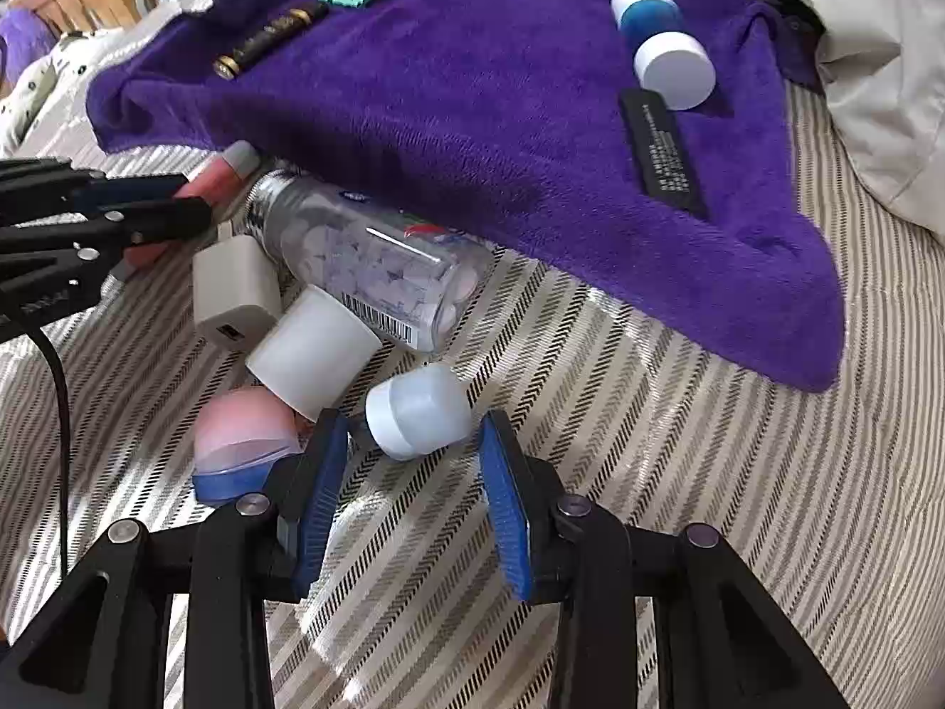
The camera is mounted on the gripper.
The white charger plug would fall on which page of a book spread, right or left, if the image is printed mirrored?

Right.

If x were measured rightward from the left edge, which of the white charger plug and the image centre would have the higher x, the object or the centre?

The centre.

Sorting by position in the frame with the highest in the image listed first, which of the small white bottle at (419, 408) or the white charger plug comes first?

The white charger plug.

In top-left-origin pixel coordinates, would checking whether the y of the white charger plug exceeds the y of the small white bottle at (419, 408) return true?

No.

